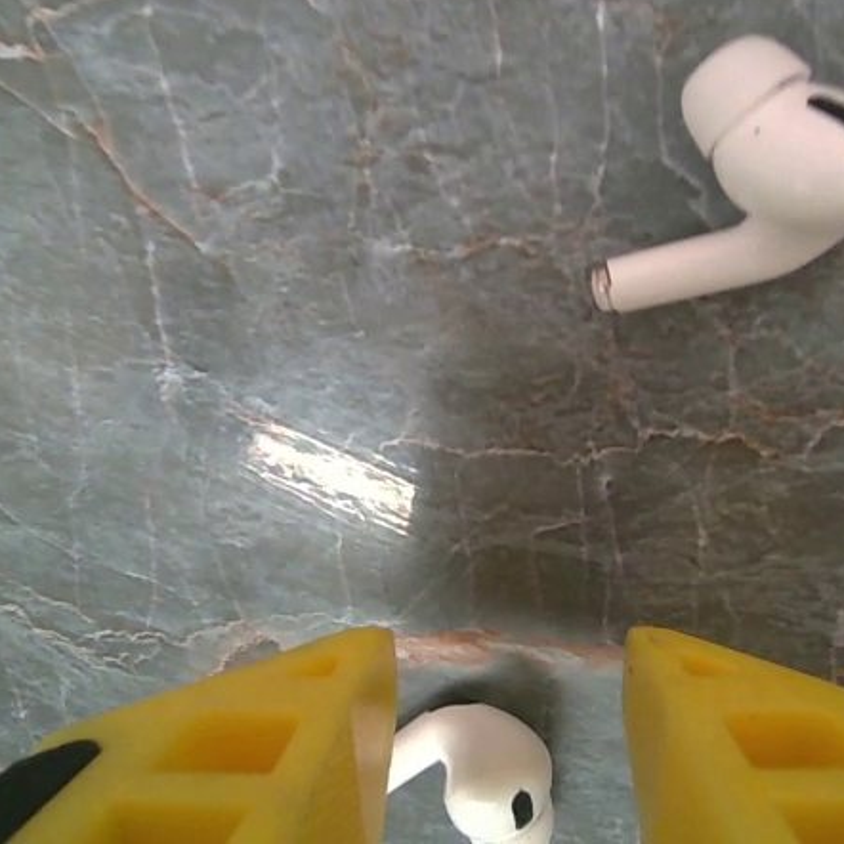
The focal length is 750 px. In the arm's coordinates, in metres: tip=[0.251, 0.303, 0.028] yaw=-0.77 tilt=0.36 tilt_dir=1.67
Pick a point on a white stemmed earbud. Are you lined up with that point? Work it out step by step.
White stemmed earbud: pixel (472, 781)
Where the gripper would land: (530, 620)
Gap right in the picture ≈ -0.005 m
Gap up in the picture ≈ -0.018 m
Picture right, in the arm's axes = (cos(yaw), sin(yaw)) = (cos(-0.77), sin(-0.77)) = (0.718, -0.696)
Picture up, in the arm's axes = (-sin(yaw), cos(yaw)) = (0.696, 0.718)
Move = gap right * picture right + gap up * picture up = -0.005 * (0.718, -0.696) + (-0.018) * (0.696, 0.718) = (-0.016, -0.009) m
Target = tip + move = (0.251, 0.303) + (-0.016, -0.009) = (0.235, 0.294) m
Length of the move = sqrt((-0.016)^2 + (-0.009)^2) = 0.018 m
Lined up (within 0.02 m)? 0.018 < 0.02, so yes
